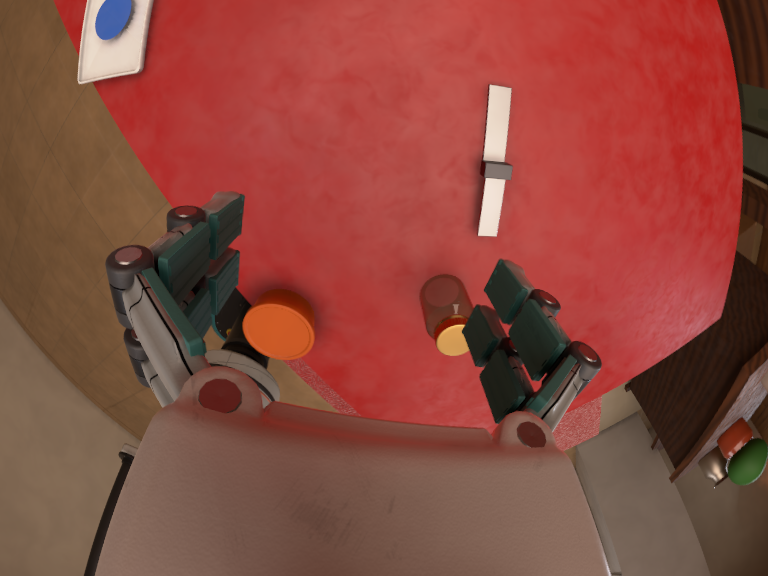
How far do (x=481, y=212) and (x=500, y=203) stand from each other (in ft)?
0.086

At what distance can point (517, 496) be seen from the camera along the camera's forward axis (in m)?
0.043

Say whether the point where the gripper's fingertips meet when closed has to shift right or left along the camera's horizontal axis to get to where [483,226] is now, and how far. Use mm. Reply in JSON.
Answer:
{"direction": "right", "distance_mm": 131}

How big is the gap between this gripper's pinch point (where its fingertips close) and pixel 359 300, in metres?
0.304

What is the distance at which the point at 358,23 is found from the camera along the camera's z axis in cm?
25.6

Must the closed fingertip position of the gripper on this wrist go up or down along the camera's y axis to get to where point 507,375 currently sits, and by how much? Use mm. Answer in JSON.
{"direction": "down", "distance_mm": 45}

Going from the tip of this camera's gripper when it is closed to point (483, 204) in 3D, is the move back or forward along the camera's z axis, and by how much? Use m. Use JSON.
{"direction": "forward", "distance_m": 0.209}

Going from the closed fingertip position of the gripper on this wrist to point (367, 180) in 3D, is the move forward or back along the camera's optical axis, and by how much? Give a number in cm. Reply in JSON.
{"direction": "forward", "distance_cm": 20.9}

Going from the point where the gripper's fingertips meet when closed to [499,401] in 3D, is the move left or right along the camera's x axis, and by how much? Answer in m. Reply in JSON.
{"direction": "right", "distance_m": 0.057}

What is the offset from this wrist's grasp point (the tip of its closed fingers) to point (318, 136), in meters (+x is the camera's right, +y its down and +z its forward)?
(-0.065, -0.162, 0.178)

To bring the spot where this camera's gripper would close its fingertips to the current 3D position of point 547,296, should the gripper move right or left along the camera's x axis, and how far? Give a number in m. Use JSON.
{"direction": "right", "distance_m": 0.078}

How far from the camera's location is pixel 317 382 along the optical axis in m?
0.651

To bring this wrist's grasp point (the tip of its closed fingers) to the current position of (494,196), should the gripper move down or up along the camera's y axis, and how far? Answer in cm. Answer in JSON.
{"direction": "up", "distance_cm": 10.0}

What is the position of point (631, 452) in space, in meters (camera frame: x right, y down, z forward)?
(2.165, 1.439, 1.933)

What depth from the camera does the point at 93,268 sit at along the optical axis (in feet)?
3.983

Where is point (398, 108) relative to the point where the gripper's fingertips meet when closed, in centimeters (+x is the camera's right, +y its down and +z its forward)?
(2.5, -18.8, 16.3)

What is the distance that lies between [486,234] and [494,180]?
0.229 ft

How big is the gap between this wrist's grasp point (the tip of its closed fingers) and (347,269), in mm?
277

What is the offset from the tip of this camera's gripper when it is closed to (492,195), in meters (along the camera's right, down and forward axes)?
(0.137, -0.101, 0.203)

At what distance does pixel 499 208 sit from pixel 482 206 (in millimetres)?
22
